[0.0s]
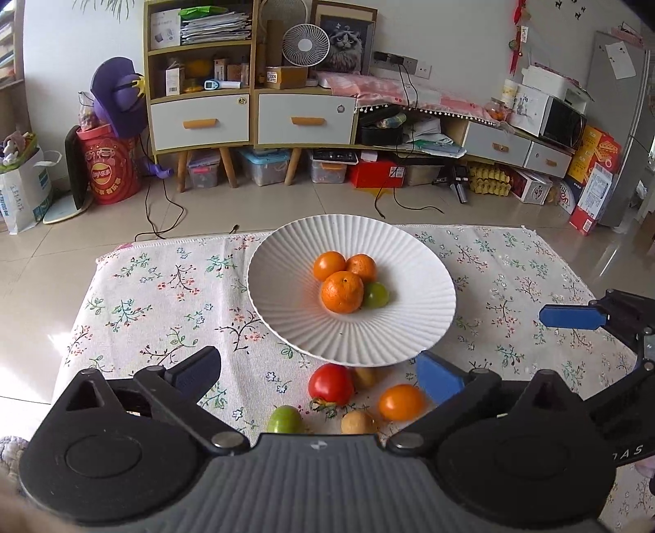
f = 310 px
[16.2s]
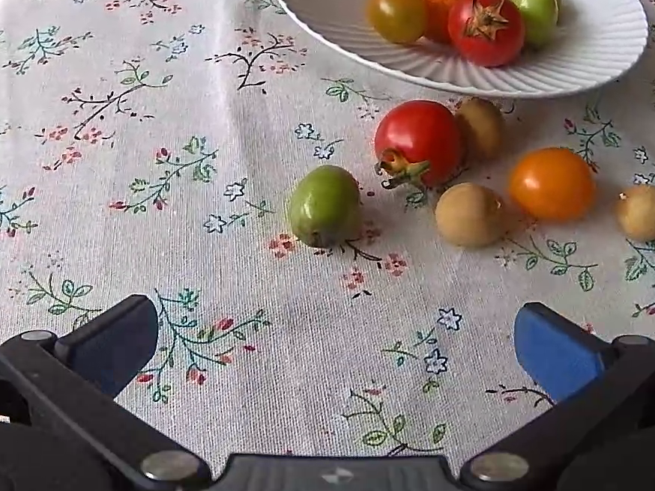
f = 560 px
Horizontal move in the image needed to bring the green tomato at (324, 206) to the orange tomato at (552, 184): right.
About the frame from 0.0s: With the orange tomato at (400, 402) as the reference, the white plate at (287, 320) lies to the left in the picture.
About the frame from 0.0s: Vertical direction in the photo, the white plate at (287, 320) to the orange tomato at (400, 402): down.
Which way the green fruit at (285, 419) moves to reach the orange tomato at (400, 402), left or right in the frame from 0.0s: right.
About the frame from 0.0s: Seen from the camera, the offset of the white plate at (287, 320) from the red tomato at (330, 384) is 4 cm to the left, 5 cm up and 4 cm forward.
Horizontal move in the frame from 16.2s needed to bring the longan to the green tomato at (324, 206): left.
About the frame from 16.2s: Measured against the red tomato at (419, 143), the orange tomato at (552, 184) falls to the right in the image.
